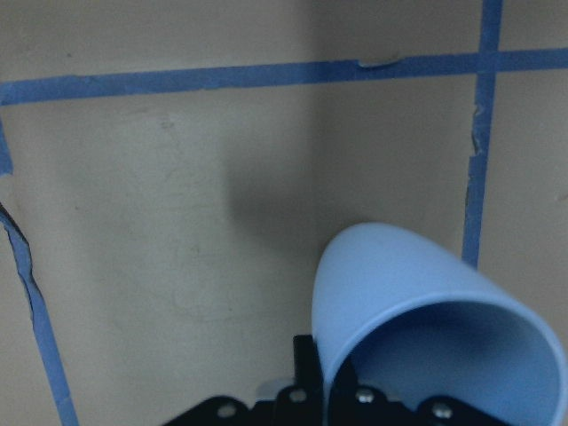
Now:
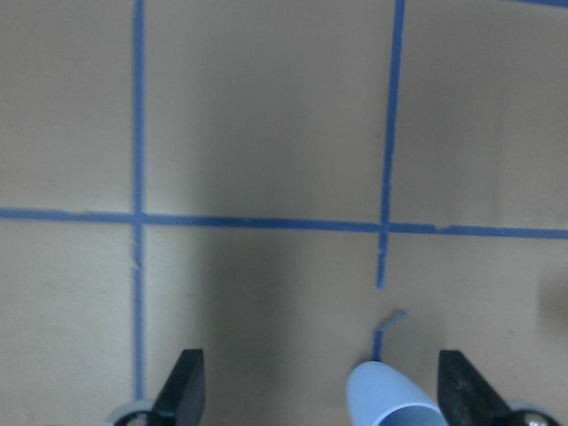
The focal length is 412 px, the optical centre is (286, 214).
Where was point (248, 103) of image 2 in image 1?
out of view
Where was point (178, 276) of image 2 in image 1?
[543, 163]
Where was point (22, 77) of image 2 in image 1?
out of view
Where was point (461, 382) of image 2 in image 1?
on the gripper
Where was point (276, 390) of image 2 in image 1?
out of view
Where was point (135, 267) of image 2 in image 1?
[472, 153]
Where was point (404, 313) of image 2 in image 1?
out of view
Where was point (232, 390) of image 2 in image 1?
out of view
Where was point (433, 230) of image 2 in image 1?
out of view
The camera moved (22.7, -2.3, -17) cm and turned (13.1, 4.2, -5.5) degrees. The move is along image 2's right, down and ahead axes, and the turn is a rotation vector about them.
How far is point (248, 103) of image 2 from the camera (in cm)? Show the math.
In image 1: out of view, so can't triangulate
Depth ≈ 39.3 cm
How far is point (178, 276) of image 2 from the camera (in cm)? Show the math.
In image 1: (543, 163)
Lens distortion: small
Without the rotation = (543, 163) rotated by (-13.1, -4.2, 5.5) degrees = (503, 280)
Disparity in x = 503 - 178 = 325 px
Pixels from centre = 503 - 286 = 217 px
Depth = (focal length · move right - pixels from centre · move ahead) / disparity = (412 · 22.7 - 217 · (-17)) / 325 = (9352.4 - (-3689)) / 325 = 13041.4 / 325 = 40.1 cm
